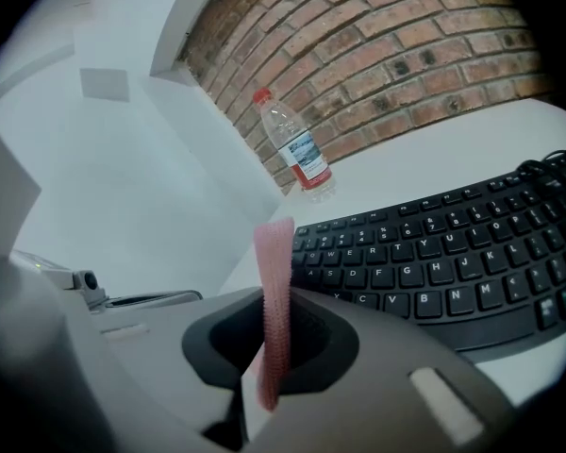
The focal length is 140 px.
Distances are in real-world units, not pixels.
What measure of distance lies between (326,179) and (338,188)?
0.047 metres

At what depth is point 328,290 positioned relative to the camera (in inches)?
4.24

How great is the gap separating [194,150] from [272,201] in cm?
32.8

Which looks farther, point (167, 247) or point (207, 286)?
point (207, 286)

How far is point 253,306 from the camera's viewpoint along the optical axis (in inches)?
3.01

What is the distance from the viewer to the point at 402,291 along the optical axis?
0.073 meters

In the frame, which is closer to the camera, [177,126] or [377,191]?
[377,191]

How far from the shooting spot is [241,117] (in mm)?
408

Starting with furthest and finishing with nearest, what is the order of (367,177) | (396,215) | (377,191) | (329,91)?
(329,91) → (367,177) → (377,191) → (396,215)

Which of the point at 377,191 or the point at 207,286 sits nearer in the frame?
the point at 377,191

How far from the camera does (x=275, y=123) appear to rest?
0.202 m

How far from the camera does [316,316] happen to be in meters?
0.064

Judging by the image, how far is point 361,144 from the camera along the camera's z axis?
32.8 centimetres

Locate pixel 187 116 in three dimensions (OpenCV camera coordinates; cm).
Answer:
(-31.6, -36.5, 34.0)

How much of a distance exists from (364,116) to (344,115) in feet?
0.166

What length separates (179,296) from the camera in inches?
4.02

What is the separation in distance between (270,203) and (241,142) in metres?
0.260

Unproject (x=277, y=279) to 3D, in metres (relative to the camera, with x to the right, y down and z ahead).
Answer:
(-0.003, 0.033, 0.086)

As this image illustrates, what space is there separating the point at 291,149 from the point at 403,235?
198mm

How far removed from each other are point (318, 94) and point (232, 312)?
1.493 feet

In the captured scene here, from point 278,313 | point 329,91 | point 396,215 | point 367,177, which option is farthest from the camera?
point 329,91

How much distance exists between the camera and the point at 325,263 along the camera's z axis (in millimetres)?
126

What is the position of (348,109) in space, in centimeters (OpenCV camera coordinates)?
(16.9, -29.3, 27.9)
